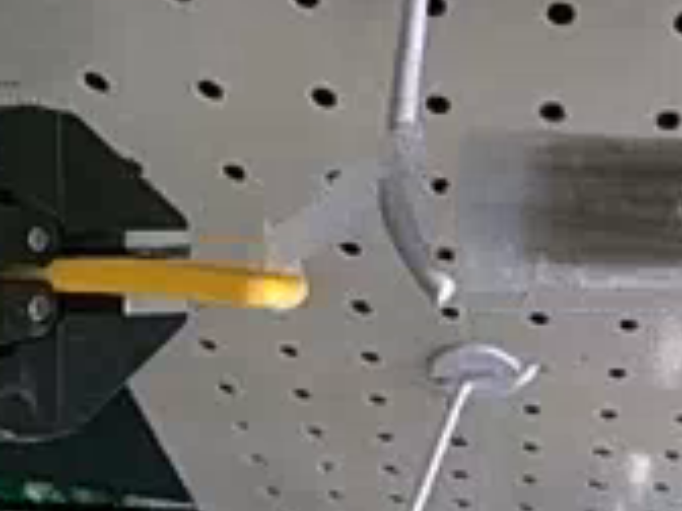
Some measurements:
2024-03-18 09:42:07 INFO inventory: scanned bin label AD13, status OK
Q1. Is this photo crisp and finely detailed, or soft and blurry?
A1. Soft and blurry

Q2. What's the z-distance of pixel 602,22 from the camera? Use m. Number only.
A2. 0.193

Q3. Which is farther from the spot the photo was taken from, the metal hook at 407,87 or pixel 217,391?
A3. pixel 217,391

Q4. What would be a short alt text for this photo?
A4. Gripper and bent metal rod by a perforated panel

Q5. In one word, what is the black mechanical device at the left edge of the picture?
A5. Gripper

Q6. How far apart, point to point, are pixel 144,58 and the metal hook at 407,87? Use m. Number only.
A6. 0.115

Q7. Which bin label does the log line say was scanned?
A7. AD13

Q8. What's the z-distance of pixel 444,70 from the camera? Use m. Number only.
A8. 0.214

